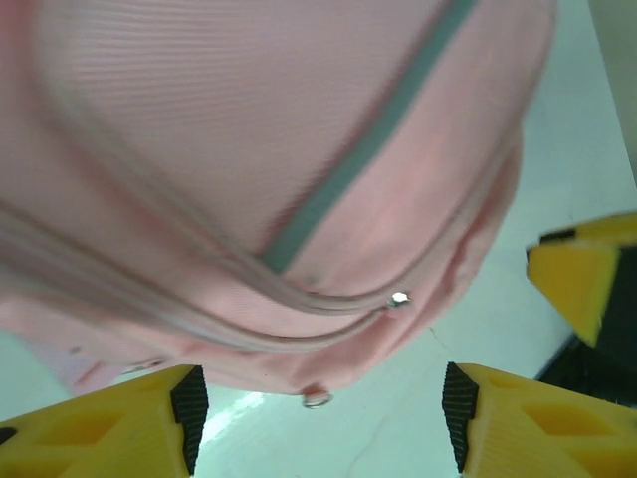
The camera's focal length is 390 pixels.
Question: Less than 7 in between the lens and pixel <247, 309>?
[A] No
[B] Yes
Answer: [B] Yes

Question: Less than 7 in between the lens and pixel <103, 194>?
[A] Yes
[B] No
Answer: [A] Yes

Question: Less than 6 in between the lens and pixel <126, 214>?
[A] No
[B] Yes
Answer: [B] Yes

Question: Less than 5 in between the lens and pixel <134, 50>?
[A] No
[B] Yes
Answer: [B] Yes

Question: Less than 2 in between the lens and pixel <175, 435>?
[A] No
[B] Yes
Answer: [A] No

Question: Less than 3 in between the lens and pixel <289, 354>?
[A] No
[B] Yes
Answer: [A] No

